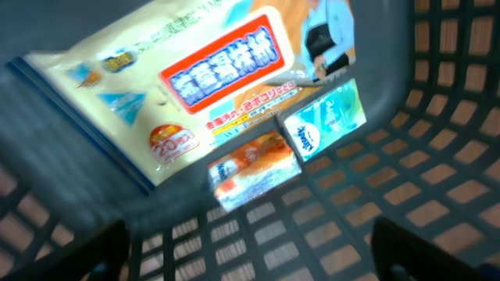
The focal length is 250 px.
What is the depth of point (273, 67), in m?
0.19
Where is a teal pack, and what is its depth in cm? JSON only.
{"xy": [332, 116], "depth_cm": 23.0}
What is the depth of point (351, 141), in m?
0.26
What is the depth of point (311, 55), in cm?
19.0
